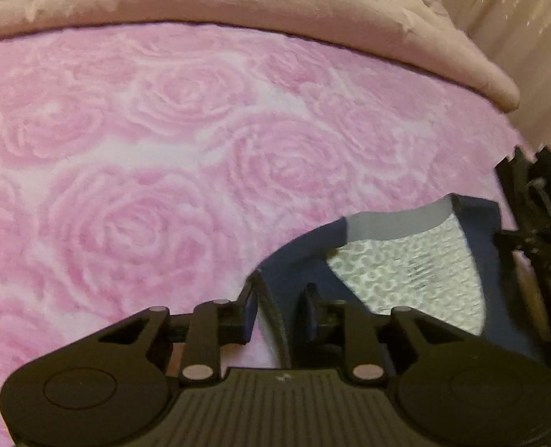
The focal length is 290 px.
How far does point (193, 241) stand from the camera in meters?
0.185

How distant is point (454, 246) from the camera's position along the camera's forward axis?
250 mm

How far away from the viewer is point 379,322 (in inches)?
3.63

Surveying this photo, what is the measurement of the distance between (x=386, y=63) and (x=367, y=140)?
0.858 ft

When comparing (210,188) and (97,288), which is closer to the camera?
(97,288)

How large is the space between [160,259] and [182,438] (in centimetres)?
14.4

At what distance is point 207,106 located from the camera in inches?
9.82

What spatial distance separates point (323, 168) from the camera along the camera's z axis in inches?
9.87

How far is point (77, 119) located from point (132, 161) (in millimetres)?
81

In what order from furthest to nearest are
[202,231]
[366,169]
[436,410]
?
[366,169] > [202,231] > [436,410]

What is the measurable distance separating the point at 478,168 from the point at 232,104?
359mm

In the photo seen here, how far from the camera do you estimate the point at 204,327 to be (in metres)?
0.086

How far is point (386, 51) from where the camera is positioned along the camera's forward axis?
0.419m

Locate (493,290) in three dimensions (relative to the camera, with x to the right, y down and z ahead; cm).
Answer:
(22.9, 7.1, 23.8)

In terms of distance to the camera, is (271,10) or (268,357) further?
(271,10)

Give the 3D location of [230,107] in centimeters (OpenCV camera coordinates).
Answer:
(-4.3, -10.9, 25.7)

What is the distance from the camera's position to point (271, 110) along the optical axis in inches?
10.66
